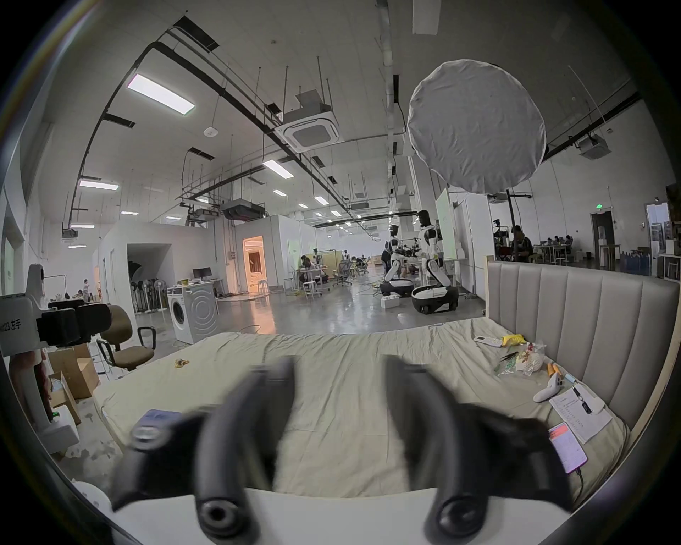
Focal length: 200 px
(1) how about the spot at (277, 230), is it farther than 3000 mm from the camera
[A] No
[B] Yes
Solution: [B]
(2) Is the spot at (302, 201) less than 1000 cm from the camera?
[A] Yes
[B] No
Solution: [A]
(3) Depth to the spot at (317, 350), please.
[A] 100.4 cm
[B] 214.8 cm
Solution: [A]
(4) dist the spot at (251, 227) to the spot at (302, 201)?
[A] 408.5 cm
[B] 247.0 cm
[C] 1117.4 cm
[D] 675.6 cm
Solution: [B]
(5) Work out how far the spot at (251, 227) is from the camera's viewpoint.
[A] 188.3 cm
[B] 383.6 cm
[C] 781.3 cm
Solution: [C]
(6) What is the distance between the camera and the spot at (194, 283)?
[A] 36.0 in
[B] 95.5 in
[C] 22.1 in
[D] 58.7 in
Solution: [B]
